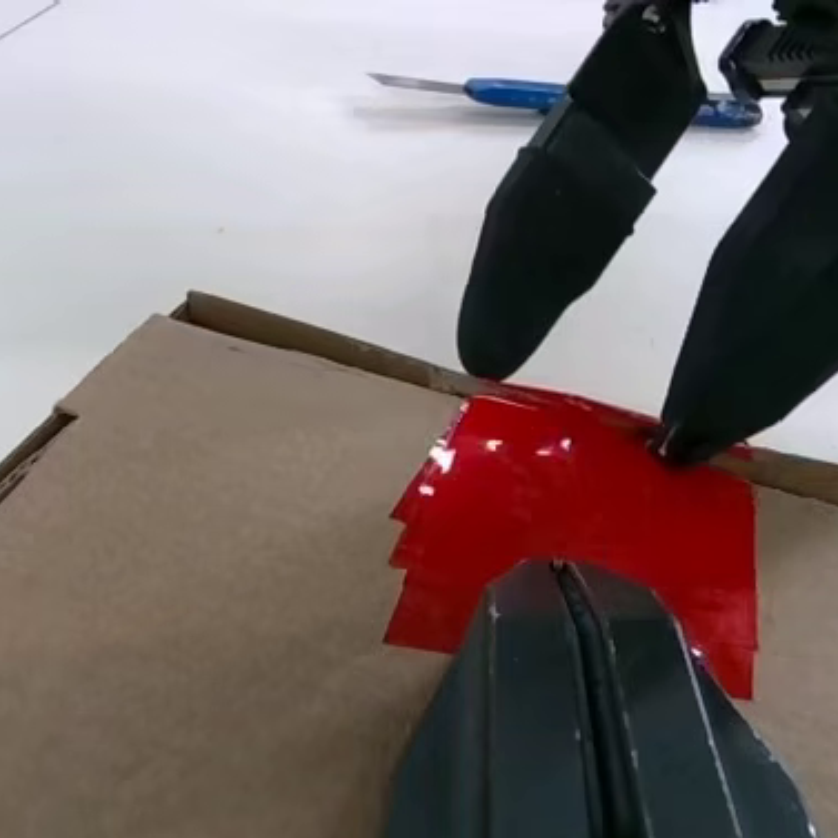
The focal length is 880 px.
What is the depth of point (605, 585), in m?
0.090
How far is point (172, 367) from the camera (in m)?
0.133
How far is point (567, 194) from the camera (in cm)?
17.2
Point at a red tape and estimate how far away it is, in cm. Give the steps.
Pixel: (536, 476)
Endpoints: (396, 506), (755, 561)
Span in pixels = sqrt((755 - 396)^2 + (561 - 506)^2) = 363 px
Real span: about 4.9 cm
Depth = focal length * real span / span in pixels = 880 * 4.9 / 363 = 11.9 cm
